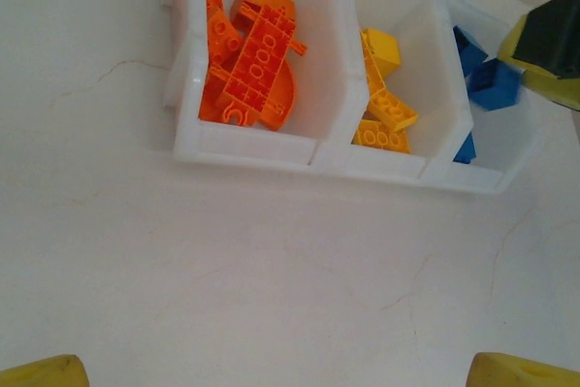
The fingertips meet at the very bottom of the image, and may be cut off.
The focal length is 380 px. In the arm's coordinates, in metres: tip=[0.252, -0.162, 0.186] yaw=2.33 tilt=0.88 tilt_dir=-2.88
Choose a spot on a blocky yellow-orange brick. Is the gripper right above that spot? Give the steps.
Blocky yellow-orange brick: pixel (373, 135)
Going straight down, the gripper lands at: (140, 358)
Error right in the picture ~ 0.184 m
Error up in the picture ~ 0.191 m
Picture right, in the arm's axes = (cos(yaw), sin(yaw)) = (cos(2.33), sin(2.33)) = (-0.688, 0.725)
Picture up, in the arm's axes = (-sin(yaw), cos(yaw)) = (-0.725, -0.688)
Move = error right * picture right + error up * picture up = 0.184 * (-0.688, 0.725) + 0.191 * (-0.725, -0.688) = (-0.265, 0.002) m
Goal = tip + move = (0.252, -0.162) + (-0.265, 0.002) = (-0.013, -0.160) m
Distance to move = sqrt((-0.265)**2 + 0.002**2) = 0.265 m
Lined up (within 0.02 m)? 0.265 >= 0.02, so no
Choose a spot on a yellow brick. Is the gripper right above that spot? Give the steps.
Yellow brick: pixel (382, 44)
Going straight down, the gripper lands at: (140, 358)
Error right in the picture ~ 0.197 m
Error up in the picture ~ 0.292 m
Picture right, in the arm's axes = (cos(yaw), sin(yaw)) = (cos(2.33), sin(2.33)) = (-0.688, 0.725)
Picture up, in the arm's axes = (-sin(yaw), cos(yaw)) = (-0.725, -0.688)
Move = error right * picture right + error up * picture up = 0.197 * (-0.688, 0.725) + 0.292 * (-0.725, -0.688) = (-0.347, -0.058) m
Goal = tip + move = (0.252, -0.162) + (-0.347, -0.058) = (-0.095, -0.220) m
Distance to move = sqrt((-0.347)**2 + (-0.058)**2) = 0.352 m
Lined up (within 0.02 m)? 0.352 >= 0.02, so no
